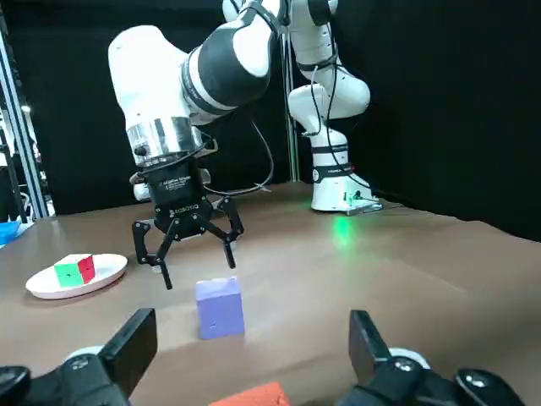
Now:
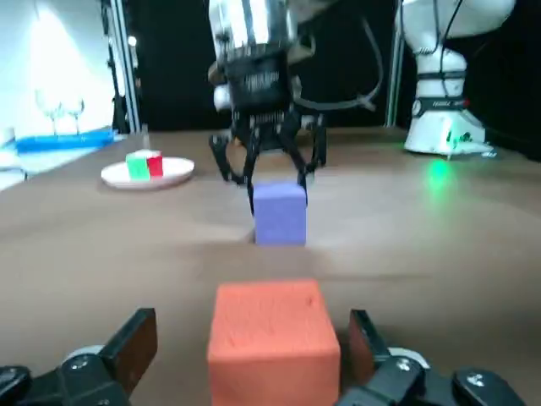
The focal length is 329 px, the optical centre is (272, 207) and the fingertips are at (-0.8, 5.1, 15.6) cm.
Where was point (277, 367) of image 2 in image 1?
out of view
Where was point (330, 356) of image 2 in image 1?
out of view
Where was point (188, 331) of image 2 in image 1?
out of view
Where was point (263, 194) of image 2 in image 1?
[204, 295]
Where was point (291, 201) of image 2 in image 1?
[228, 299]
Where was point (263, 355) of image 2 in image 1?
out of view
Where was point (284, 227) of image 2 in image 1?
[225, 321]
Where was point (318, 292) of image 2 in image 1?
[281, 389]
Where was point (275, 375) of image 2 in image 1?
out of view
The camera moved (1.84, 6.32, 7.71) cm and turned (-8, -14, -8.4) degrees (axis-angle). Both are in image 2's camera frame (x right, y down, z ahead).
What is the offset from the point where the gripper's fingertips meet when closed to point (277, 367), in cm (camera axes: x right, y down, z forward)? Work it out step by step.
Match in image 1: out of view, so can't triangulate
Depth ≈ 15.2 cm
Right of the camera = (x - centre x) * depth / focal length = (277 - 272) * 15.2 / 329 = 0.2 cm
Down from the camera = (y - centre y) * depth / focal length = (367 - 207) * 15.2 / 329 = 7.4 cm
Offset = (right, down, depth) - fingertips = (0.2, 7.4, 15.2) - (-0.8, 5.1, 15.6) = (1.0, 2.3, -0.4) cm
Would the fingertips close on that exact spot? no
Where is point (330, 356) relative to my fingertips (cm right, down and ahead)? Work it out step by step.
Match in image 1: out of view, so can't triangulate
Depth ≈ 15.1 cm
Right of the camera = (x - centre x) * depth / focal length = (330 - 272) * 15.1 / 329 = 2.7 cm
Down from the camera = (y - centre y) * depth / focal length = (356 - 207) * 15.1 / 329 = 6.8 cm
Offset = (right, down, depth) - fingertips = (2.7, 6.8, 15.1) - (-0.8, 5.1, 15.6) = (3.5, 1.7, -0.5) cm
Would the fingertips close on that exact spot? maybe
